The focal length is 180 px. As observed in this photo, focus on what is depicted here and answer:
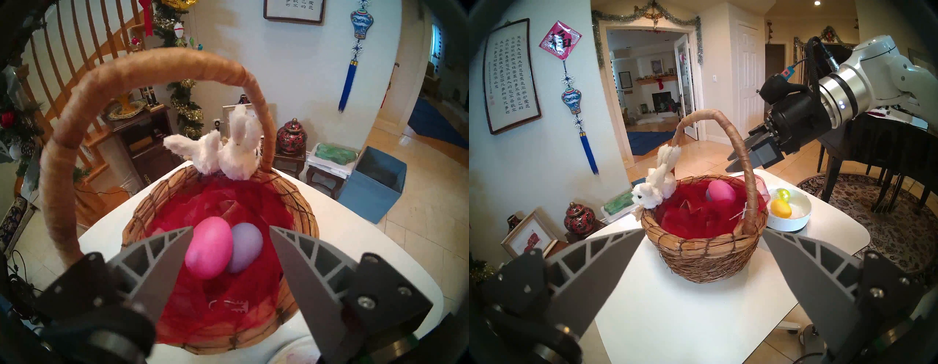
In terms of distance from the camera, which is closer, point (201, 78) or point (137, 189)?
point (201, 78)

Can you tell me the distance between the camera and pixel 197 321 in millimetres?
139

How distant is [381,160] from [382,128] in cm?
125.0

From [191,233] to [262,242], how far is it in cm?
8.4

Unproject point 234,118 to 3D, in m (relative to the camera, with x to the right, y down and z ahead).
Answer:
(0.003, -0.064, 0.184)

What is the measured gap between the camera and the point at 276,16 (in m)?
0.92

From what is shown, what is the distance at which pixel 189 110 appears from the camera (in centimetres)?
115.4

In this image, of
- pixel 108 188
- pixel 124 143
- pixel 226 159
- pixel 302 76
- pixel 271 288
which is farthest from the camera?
pixel 108 188

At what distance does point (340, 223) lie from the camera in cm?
32.1

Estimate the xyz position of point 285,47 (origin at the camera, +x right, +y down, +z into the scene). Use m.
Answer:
(0.352, -0.865, 1.055)

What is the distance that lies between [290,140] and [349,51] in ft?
2.16

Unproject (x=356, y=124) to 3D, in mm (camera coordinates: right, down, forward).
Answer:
(872, -389, 1149)

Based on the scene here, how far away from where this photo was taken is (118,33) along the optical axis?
88.2 cm

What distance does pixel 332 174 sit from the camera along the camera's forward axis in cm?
114.9

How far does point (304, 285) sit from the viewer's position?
8.2 centimetres

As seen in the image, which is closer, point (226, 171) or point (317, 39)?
point (226, 171)

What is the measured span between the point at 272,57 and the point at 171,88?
705mm

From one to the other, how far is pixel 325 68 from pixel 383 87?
1.265 feet

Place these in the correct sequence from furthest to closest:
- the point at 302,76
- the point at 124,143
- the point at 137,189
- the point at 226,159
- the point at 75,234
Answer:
the point at 137,189
the point at 302,76
the point at 124,143
the point at 226,159
the point at 75,234

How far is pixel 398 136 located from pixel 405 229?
1.53 metres

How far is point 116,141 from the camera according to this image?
3.840 ft

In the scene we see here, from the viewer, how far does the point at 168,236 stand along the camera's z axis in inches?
3.65

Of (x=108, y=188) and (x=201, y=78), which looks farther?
(x=108, y=188)
